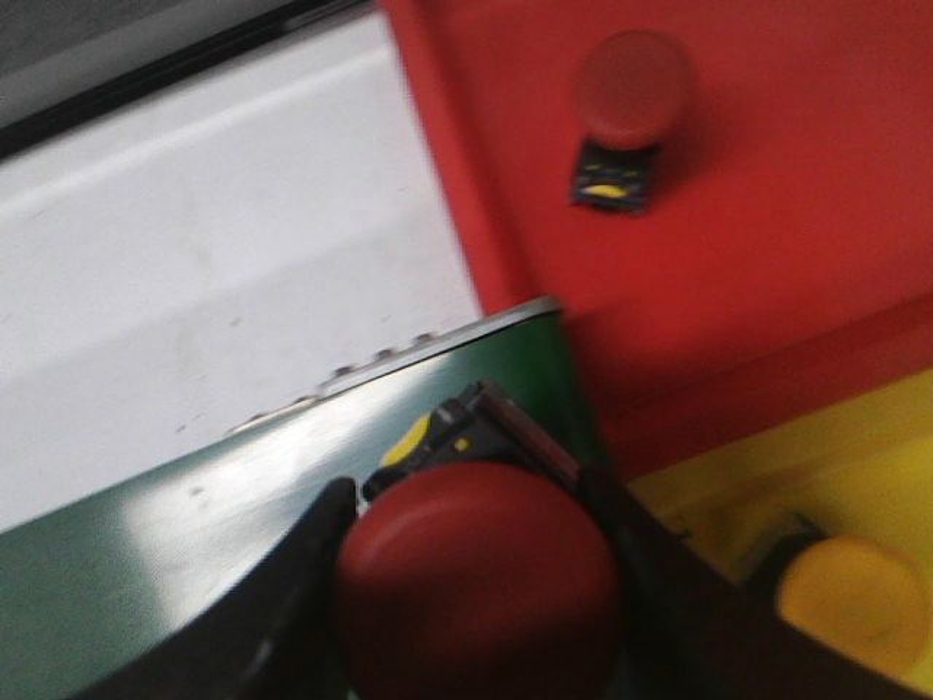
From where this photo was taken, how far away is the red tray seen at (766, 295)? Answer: The depth is 27.8 centimeters.
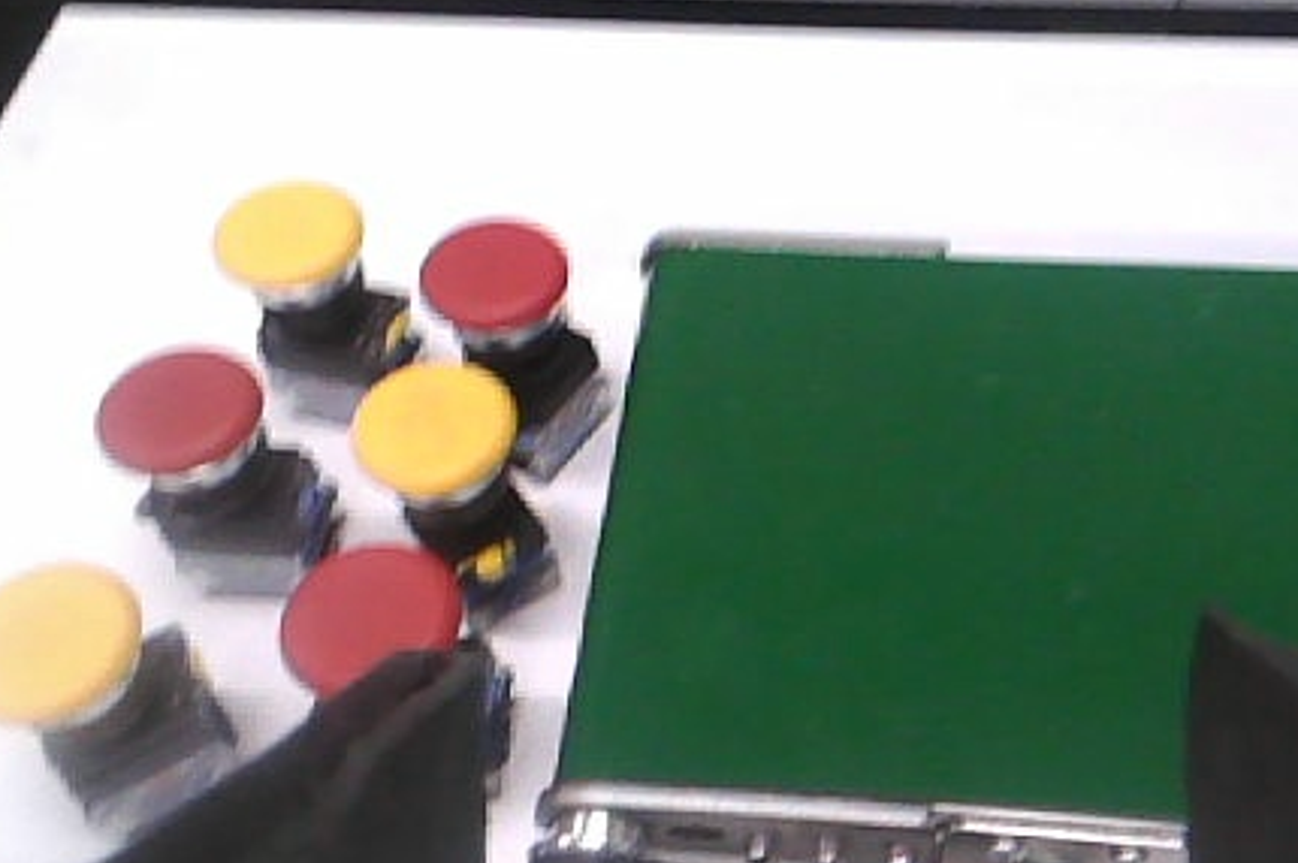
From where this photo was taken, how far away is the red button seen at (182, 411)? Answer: The depth is 35.0 centimeters.
